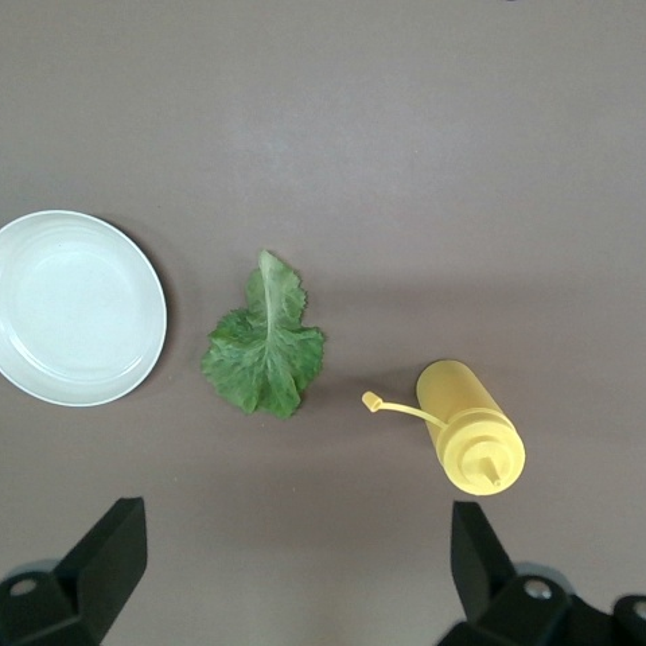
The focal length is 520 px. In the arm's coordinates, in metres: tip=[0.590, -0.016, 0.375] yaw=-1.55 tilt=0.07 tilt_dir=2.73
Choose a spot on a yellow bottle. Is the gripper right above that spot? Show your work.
Yellow bottle: pixel (477, 443)
Where the gripper would land: (335, 317)
Error right in the picture ≈ 0.109 m
Error up in the picture ≈ -0.066 m
Picture right, in the arm's axes = (cos(yaw), sin(yaw)) = (cos(-1.55), sin(-1.55)) = (0.021, -1.000)
Picture up, in the arm's axes = (-sin(yaw), cos(yaw)) = (1.000, 0.021)
Move = error right * picture right + error up * picture up = 0.109 * (0.021, -1.000) + (-0.066) * (1.000, 0.021) = (-0.064, -0.110) m
Target = tip + move = (0.590, -0.016) + (-0.064, -0.110) = (0.526, -0.126) m
Length of the move = sqrt((-0.064)^2 + (-0.110)^2) = 0.127 m
Lined up (within 0.02 m)? 0.127 >= 0.02, so no
